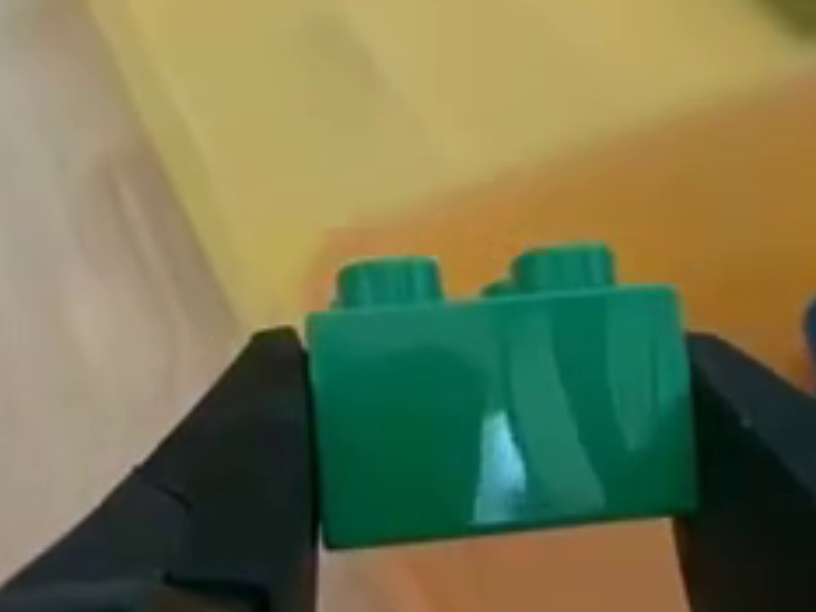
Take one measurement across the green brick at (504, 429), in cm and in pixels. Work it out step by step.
Real size ~ 2.0 cm
Edges: (490, 288), (514, 528)
Size in pixels = sqrt((514 - 490)**2 + (528 - 288)**2) = 241 px
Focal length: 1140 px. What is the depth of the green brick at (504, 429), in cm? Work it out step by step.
Depth = focal length * real size / size in pixels = 1140 * 2.0 / 241 = 9.5 cm
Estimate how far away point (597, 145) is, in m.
0.183
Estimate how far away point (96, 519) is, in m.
0.069
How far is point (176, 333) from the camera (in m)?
0.236
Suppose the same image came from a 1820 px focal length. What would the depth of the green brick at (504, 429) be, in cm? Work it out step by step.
Depth = focal length * real size / size in pixels = 1820 * 2.0 / 241 = 15.1 cm
